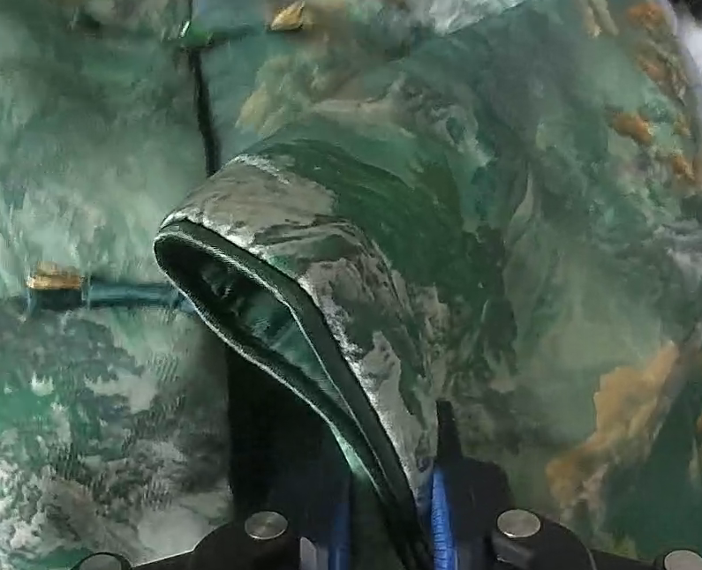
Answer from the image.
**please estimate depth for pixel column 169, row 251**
103 millimeters

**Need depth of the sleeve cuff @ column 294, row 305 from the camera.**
91 millimeters

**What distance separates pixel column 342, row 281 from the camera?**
95 millimeters

